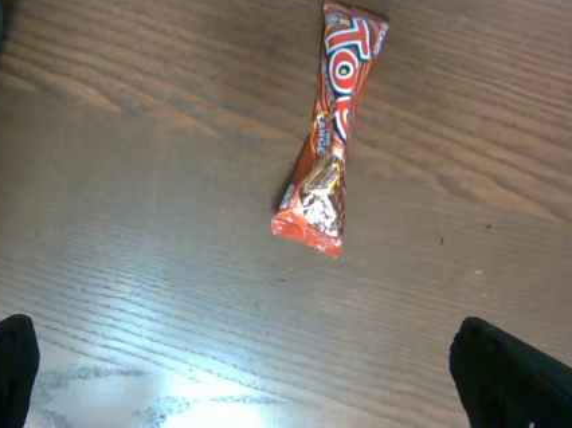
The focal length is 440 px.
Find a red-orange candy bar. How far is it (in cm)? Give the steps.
Position in the image: (309, 218)
Edges: (304, 243), (360, 9)
Size in the image = sqrt((360 - 304)**2 + (243 - 9)**2) = 241 px
Real size ~ 17.2 cm
Depth = focal length * real size / size in the image = 440 * 17.2 / 241 = 31.4 cm
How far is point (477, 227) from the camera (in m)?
0.332
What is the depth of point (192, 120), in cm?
32.3
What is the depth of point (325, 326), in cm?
32.9
